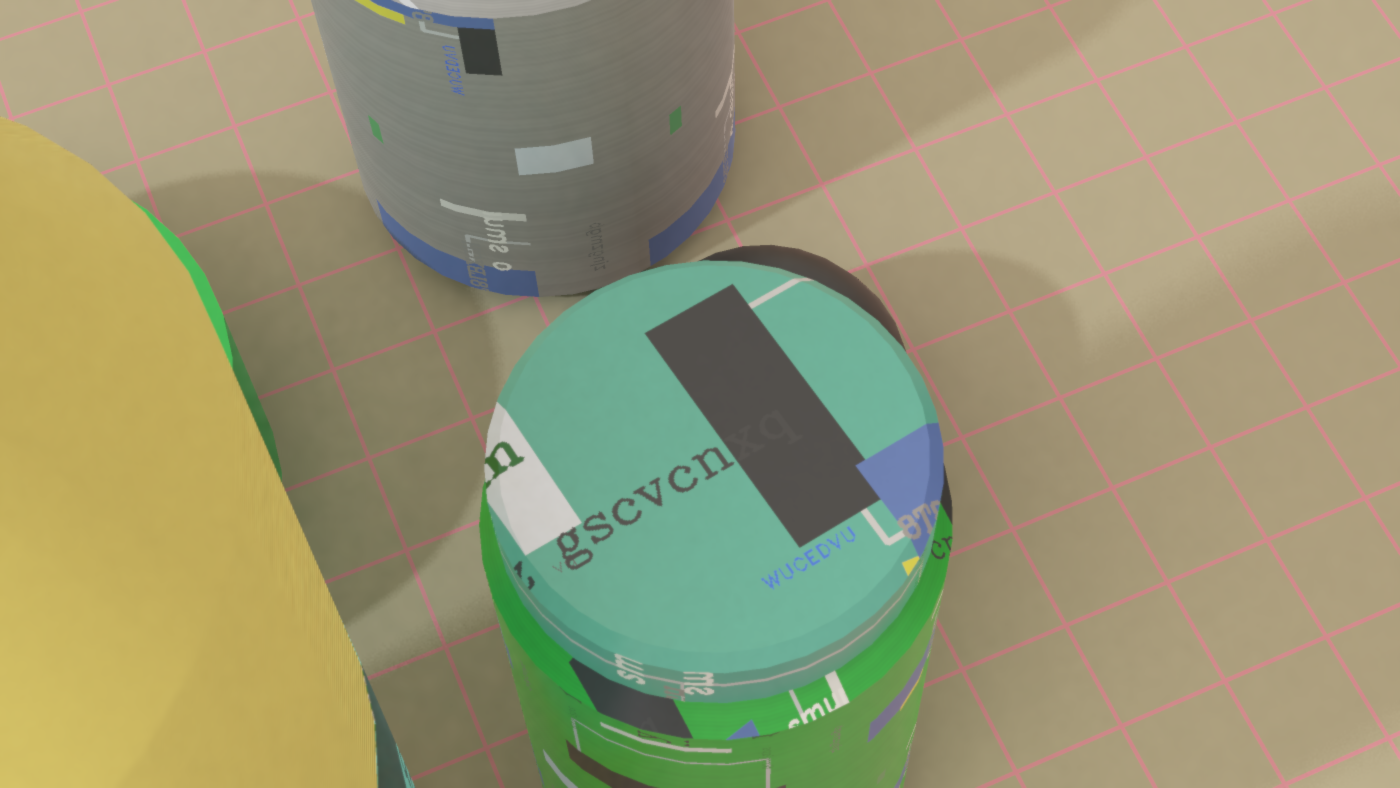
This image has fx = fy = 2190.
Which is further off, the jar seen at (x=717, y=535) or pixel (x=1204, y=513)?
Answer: Pixel (x=1204, y=513)
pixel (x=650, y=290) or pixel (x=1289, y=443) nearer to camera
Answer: Pixel (x=650, y=290)
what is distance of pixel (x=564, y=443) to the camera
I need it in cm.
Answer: About 29.1 cm
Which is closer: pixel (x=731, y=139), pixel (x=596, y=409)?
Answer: Pixel (x=596, y=409)
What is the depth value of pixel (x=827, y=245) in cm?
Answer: About 46.4 cm
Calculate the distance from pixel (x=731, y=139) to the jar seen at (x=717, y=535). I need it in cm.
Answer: About 19.0 cm
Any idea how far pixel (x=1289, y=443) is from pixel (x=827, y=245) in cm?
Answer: About 10.3 cm
